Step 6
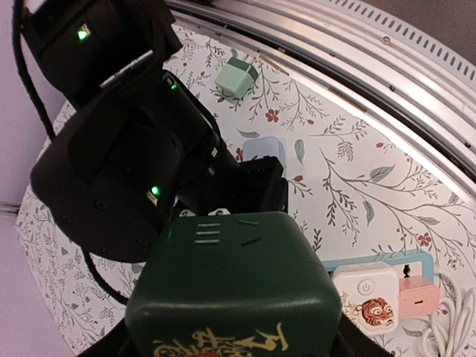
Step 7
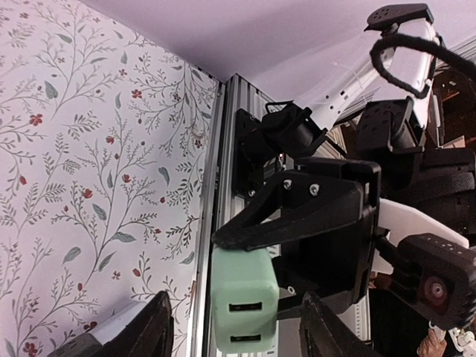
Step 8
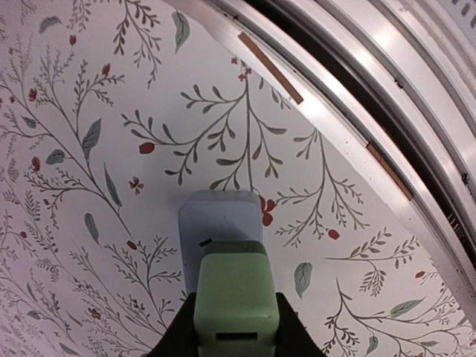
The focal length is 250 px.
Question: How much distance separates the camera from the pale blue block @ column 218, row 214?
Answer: 4.9 inches

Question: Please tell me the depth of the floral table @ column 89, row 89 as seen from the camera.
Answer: 5.8 inches

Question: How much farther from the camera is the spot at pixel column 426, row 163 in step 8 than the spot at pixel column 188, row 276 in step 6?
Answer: 3.4 inches

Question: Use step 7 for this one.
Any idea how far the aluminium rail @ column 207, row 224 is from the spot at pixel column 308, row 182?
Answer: 9.7 inches

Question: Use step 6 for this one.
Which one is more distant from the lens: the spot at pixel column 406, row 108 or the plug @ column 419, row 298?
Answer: The spot at pixel column 406, row 108

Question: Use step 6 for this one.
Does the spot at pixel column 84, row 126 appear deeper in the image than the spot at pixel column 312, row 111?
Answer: Nope

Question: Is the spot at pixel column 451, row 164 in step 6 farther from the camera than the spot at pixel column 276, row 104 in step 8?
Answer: Yep

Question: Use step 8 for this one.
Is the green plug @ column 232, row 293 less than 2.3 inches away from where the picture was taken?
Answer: Nope

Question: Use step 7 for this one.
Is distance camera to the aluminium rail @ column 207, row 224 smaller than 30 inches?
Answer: Yep

